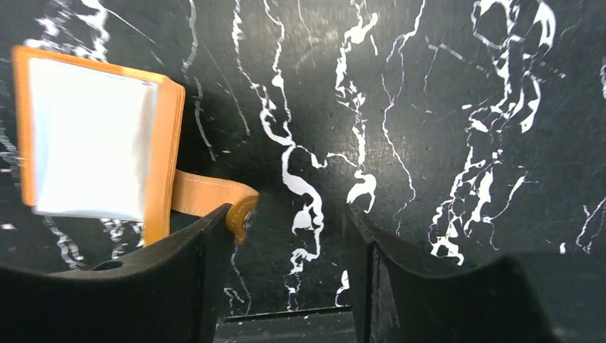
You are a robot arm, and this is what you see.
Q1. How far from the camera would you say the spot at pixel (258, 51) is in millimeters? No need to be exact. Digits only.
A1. 191

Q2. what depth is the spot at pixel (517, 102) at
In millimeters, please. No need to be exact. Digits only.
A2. 204

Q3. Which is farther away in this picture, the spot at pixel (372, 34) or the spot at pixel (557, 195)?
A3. spot at pixel (557, 195)

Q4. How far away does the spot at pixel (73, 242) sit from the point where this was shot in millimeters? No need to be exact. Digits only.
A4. 225

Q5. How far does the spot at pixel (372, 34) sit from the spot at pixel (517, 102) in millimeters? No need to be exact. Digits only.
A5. 108

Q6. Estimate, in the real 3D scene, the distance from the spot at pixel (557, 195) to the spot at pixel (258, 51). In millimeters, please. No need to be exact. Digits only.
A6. 235

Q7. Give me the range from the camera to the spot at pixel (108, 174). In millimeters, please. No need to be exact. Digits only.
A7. 194

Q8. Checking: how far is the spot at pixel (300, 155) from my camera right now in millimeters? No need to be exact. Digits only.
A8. 211

